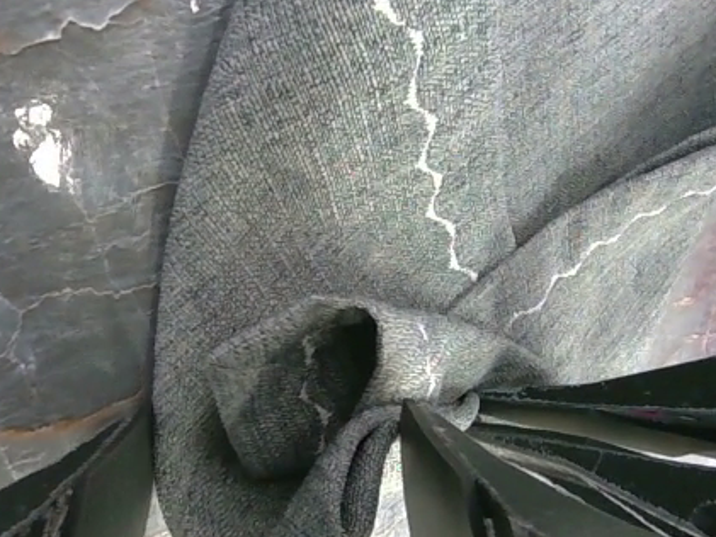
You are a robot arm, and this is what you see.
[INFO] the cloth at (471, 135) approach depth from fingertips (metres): 0.068
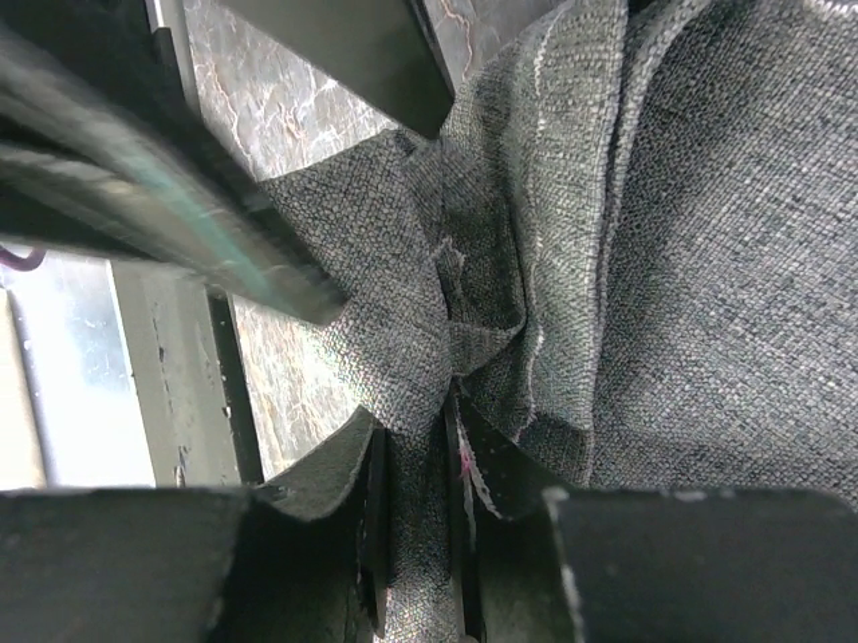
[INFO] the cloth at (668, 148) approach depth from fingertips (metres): 0.013
